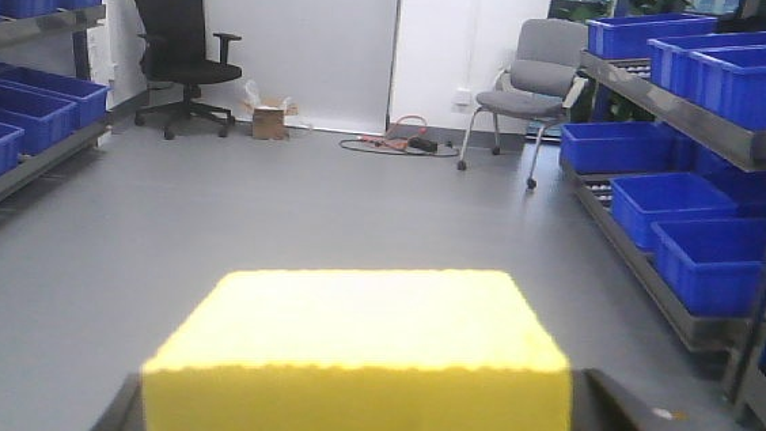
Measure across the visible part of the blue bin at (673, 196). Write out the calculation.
Real size ≈ 36.0 cm
Edges: (615, 221), (709, 182)
Size in the image = √((709 - 615)² + (221 - 182)²) = 102 px
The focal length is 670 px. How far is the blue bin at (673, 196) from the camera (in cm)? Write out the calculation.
Distance from the camera = focal length · real size / size in the image = 670 · 36.0 / 102 = 236.5 cm
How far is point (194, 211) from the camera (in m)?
2.930
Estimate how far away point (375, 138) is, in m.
4.307
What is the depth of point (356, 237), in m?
2.785
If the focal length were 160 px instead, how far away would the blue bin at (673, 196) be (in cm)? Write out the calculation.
Distance from the camera = focal length · real size / size in the image = 160 · 36.0 / 102 = 56.5 cm
